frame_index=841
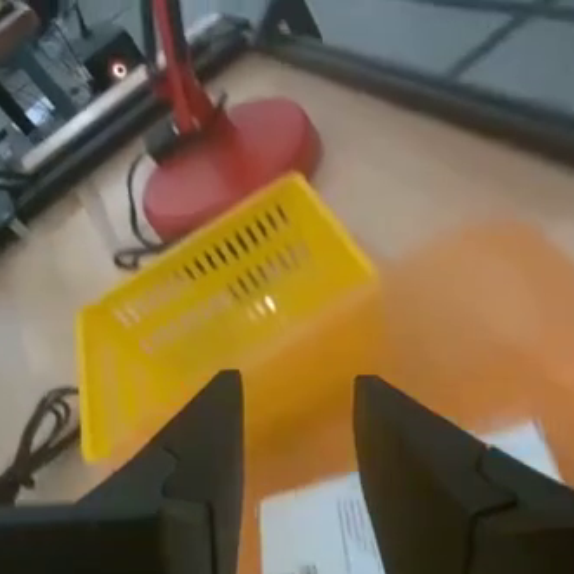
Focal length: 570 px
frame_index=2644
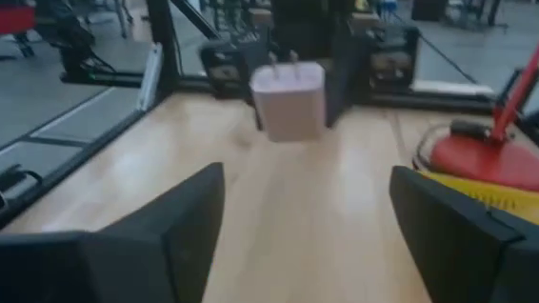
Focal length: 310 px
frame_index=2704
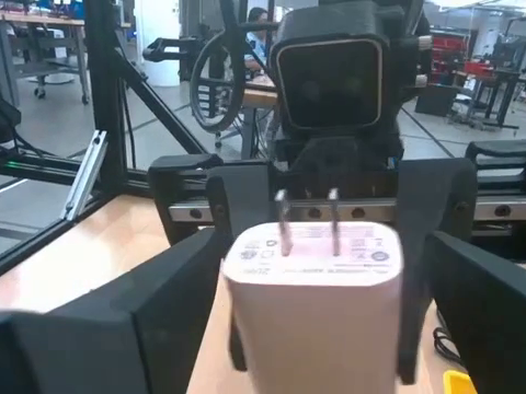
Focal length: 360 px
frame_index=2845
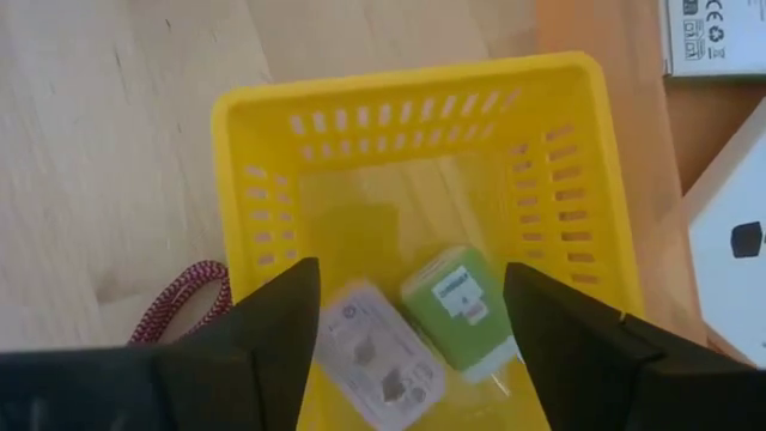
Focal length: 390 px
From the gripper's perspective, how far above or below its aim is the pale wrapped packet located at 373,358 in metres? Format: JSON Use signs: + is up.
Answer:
{"up_m": -0.026}
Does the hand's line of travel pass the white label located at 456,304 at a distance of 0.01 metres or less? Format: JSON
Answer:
{"estimate": false}
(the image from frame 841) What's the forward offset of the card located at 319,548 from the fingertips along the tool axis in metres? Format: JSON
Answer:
{"estimate_m": 0.078}
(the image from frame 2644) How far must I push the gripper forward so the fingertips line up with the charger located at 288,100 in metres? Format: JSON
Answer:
{"estimate_m": 0.085}
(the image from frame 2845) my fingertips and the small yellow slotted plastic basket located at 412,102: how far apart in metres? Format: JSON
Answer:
{"estimate_m": 0.055}
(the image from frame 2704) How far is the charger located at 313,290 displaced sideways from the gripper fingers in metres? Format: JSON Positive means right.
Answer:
{"right_m": -0.006}
